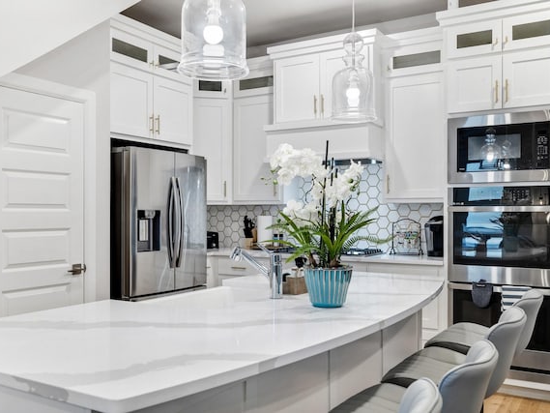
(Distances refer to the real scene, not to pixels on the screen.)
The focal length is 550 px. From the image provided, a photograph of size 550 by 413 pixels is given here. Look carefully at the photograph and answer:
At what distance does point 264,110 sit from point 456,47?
1.78 meters

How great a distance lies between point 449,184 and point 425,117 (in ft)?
2.10

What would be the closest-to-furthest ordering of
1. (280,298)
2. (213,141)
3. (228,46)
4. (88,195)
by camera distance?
(228,46)
(280,298)
(88,195)
(213,141)

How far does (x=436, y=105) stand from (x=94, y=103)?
2.50m

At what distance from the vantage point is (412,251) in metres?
4.49

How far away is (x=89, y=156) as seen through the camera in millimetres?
3537

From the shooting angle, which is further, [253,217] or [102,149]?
[253,217]

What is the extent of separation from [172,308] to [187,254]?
2.21m

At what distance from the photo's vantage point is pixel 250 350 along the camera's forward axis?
1.39 meters

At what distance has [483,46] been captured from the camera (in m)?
3.80

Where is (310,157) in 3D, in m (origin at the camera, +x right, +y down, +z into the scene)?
(0.13, -0.19, 2.06)

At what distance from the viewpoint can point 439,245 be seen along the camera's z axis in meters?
4.23

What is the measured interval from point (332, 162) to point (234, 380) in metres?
1.15

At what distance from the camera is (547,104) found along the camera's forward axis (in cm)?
361

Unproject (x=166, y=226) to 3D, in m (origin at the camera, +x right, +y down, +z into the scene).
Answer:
(-0.80, 0.15, 4.05)

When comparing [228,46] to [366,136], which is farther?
[366,136]

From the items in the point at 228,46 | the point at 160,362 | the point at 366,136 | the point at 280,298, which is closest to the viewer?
the point at 160,362

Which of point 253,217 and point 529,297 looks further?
point 253,217

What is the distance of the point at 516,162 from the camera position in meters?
3.68

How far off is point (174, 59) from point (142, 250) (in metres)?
1.67

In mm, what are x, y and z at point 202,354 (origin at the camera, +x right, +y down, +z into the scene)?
(-179, 366, 1348)

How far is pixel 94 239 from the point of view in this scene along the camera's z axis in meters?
3.56

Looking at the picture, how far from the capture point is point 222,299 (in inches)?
92.0
